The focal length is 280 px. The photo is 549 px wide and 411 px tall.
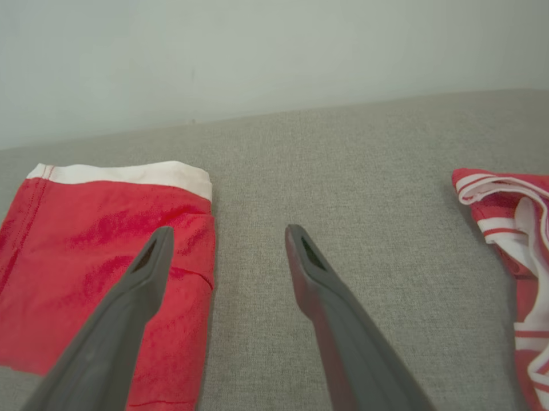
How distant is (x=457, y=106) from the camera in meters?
0.35

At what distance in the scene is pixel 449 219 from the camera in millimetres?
232

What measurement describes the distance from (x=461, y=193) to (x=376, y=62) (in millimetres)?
355

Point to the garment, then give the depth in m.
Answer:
(90, 257), 0.175 m

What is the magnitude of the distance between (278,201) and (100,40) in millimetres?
432

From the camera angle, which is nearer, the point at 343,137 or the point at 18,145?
the point at 343,137

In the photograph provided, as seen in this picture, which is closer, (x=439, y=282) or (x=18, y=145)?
(x=439, y=282)

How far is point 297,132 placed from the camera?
0.33 m

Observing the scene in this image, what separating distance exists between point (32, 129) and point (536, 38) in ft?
3.04

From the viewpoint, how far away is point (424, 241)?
22.0 centimetres

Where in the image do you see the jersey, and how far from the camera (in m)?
(548, 199), 0.200 m

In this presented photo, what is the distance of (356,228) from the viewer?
231 mm

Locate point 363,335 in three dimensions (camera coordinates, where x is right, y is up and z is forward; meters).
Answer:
(0.022, -0.032, 0.068)

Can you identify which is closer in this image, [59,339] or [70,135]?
[59,339]

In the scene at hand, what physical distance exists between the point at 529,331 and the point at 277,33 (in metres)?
0.47

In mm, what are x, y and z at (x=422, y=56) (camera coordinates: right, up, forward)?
(235, 239, 487)

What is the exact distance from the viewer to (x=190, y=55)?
466 millimetres

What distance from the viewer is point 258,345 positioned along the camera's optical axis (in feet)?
0.59

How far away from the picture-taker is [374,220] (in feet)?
0.77
